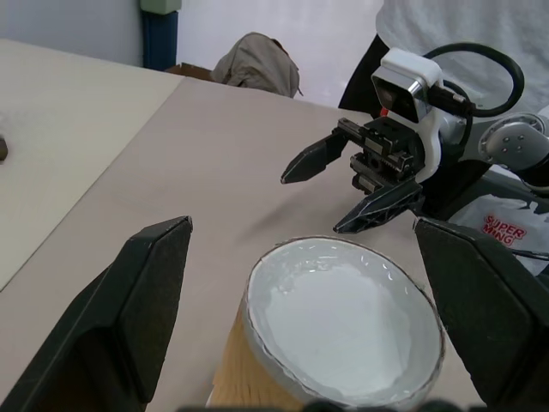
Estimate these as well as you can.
the spot at (536, 135) distance from lens: 31.3 centimetres
farther one between the spot at (380, 202) and the spot at (364, 295): the spot at (380, 202)
distance the spot at (380, 202) to the spot at (536, 135): 18.4 centimetres
the spot at (343, 336) distance from viewpoint: 10.6 centimetres
distance between the spot at (310, 299) and the spot at (343, 336): 1.6 centimetres
measured depth of the spot at (489, 323): 6.9 centimetres
the spot at (489, 323) to the spot at (316, 311) straight line: 5.4 centimetres
